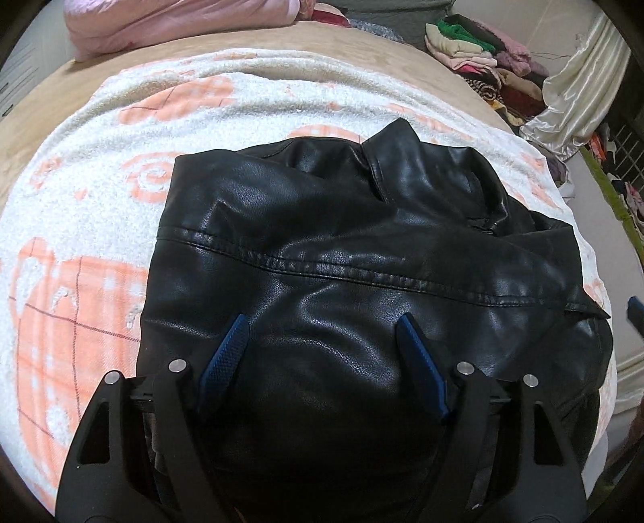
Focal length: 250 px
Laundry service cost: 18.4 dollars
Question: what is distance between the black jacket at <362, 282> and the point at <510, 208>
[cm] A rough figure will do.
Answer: 22 cm

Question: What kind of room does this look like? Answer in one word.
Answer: Bedroom

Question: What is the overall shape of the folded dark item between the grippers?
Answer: It is folded into a roughly rectangular shape.

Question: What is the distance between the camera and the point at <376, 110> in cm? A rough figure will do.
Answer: 27 cm

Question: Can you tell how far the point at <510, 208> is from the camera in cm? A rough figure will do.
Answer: 22 cm

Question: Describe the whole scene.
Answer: A folded black leather-look garment lies on a white towel with orange patterns, with two black grippers with blue tips reaching over it. Behind it are some pink fabric and a stack of folded clothes in various colours. A shiny cream curtain hangs at the upper right.

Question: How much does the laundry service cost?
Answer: 18.4 dollars

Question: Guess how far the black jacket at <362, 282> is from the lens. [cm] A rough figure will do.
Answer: 13 cm

